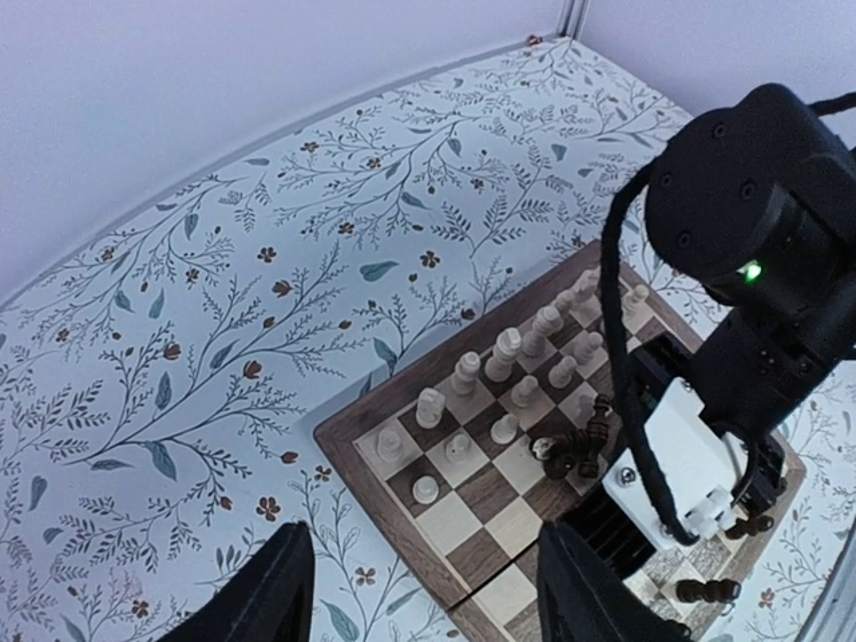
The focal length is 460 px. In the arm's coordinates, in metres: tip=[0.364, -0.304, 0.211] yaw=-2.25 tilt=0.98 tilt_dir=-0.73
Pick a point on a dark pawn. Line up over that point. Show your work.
Dark pawn: pixel (690, 591)
Spot straight below the gripper: (405, 553)
Gap right in the image: about 0.184 m
Gap up in the image: about -0.044 m
Image right, in the arm's axes = (cos(yaw), sin(yaw)) = (cos(-2.25), sin(-2.25)) = (-0.628, -0.778)
Image up, in the arm's axes = (-sin(yaw), cos(yaw)) = (0.778, -0.628)
Move = gap right * image right + gap up * image up = 0.184 * (-0.628, -0.778) + (-0.044) * (0.778, -0.628) = (-0.150, -0.116) m
Target = tip + move = (0.364, -0.304) + (-0.150, -0.116) = (0.214, -0.420) m
Length of the move = sqrt((-0.150)^2 + (-0.116)^2) = 0.190 m
Lined up before moving (within 0.02 m)? 0.190 >= 0.02, so no
